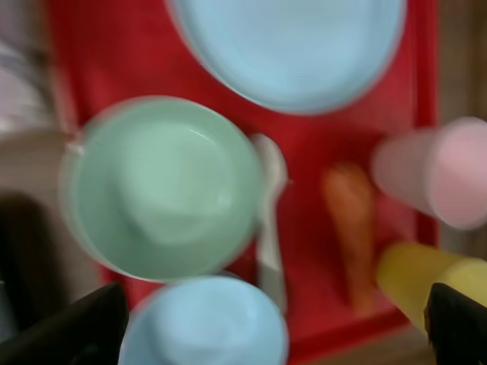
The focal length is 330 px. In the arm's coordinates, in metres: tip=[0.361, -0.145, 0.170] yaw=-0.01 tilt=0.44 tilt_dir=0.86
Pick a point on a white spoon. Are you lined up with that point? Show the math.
White spoon: at (269, 253)
Spot straight below the gripper: (213, 198)
Error right in the image ~ 0.045 m
Error up in the image ~ -0.050 m
Image right, in the arm's axes = (cos(yaw), sin(yaw)) = (cos(-0.01), sin(-0.01)) = (1.000, -0.010)
Image up, in the arm's axes = (-sin(yaw), cos(yaw)) = (0.010, 1.000)
Move = error right * image right + error up * image up = 0.045 * (1.000, -0.010) + (-0.050) * (0.010, 1.000) = (0.044, -0.050) m
Target = tip + move = (0.361, -0.145) + (0.044, -0.050) = (0.405, -0.195) m
Length of the move = sqrt(0.044**2 + (-0.050)**2) = 0.067 m
Lined up (within 0.02 m)? 0.067 >= 0.02, so no
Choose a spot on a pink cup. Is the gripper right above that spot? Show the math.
Pink cup: at (439, 167)
Spot straight below the gripper: (213, 198)
Error right in the image ~ 0.146 m
Error up in the image ~ 0.029 m
Image right, in the arm's axes = (cos(yaw), sin(yaw)) = (cos(-0.01), sin(-0.01)) = (1.000, -0.010)
Image up, in the arm's axes = (-sin(yaw), cos(yaw)) = (0.010, 1.000)
Move = error right * image right + error up * image up = 0.146 * (1.000, -0.010) + 0.029 * (0.010, 1.000) = (0.146, 0.028) m
Target = tip + move = (0.361, -0.145) + (0.146, 0.028) = (0.507, -0.117) m
Length of the move = sqrt(0.146**2 + 0.028**2) = 0.149 m
Lined up (within 0.02 m)? 0.149 >= 0.02, so no
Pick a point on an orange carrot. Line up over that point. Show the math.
Orange carrot: at (347, 186)
Spot straight below the gripper: (213, 198)
Error right in the image ~ 0.102 m
Error up in the image ~ 0.012 m
Image right, in the arm's axes = (cos(yaw), sin(yaw)) = (cos(-0.01), sin(-0.01)) = (1.000, -0.010)
Image up, in the arm's axes = (-sin(yaw), cos(yaw)) = (0.010, 1.000)
Move = error right * image right + error up * image up = 0.102 * (1.000, -0.010) + 0.012 * (0.010, 1.000) = (0.102, 0.011) m
Target = tip + move = (0.361, -0.145) + (0.102, 0.011) = (0.463, -0.134) m
Length of the move = sqrt(0.102**2 + 0.011**2) = 0.103 m
Lined up before moving (within 0.02 m)? 0.103 >= 0.02, so no
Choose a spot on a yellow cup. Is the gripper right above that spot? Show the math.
Yellow cup: at (415, 267)
Spot straight below the gripper: (213, 198)
Error right in the image ~ 0.161 m
Error up in the image ~ -0.056 m
Image right, in the arm's axes = (cos(yaw), sin(yaw)) = (cos(-0.01), sin(-0.01)) = (1.000, -0.010)
Image up, in the arm's axes = (-sin(yaw), cos(yaw)) = (0.010, 1.000)
Move = error right * image right + error up * image up = 0.161 * (1.000, -0.010) + (-0.056) * (0.010, 1.000) = (0.160, -0.058) m
Target = tip + move = (0.361, -0.145) + (0.160, -0.058) = (0.521, -0.203) m
Length of the move = sqrt(0.160**2 + (-0.058)**2) = 0.170 m
Lined up (within 0.02 m)? 0.170 >= 0.02, so no
